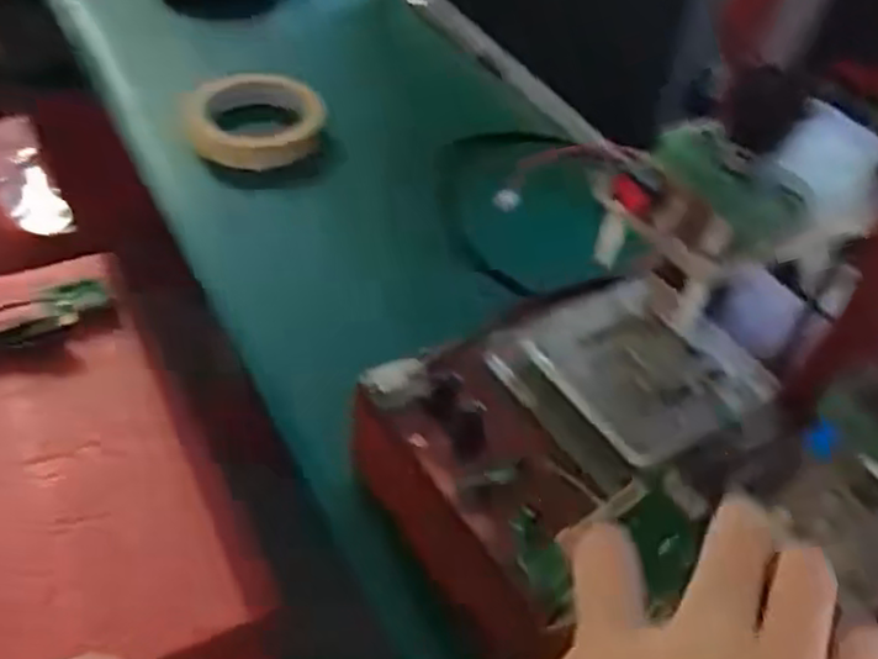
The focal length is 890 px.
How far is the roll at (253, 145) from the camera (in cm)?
68.8
